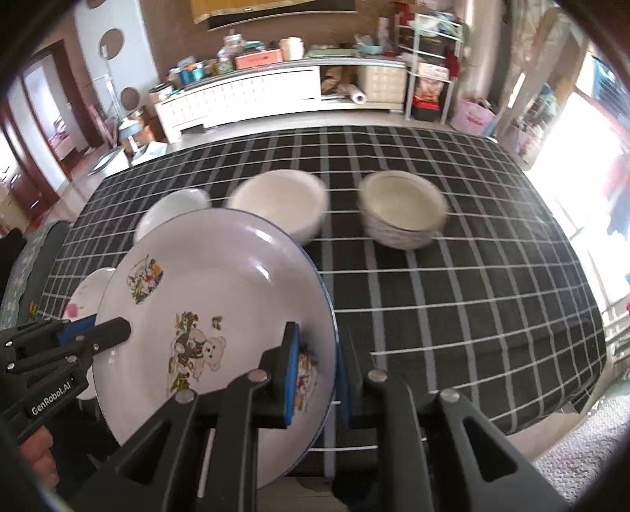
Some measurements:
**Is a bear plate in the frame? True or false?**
True.

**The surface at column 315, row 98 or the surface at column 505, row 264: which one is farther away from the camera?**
The surface at column 315, row 98.

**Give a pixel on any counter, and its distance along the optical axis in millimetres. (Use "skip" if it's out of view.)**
column 452, row 307, 234 mm

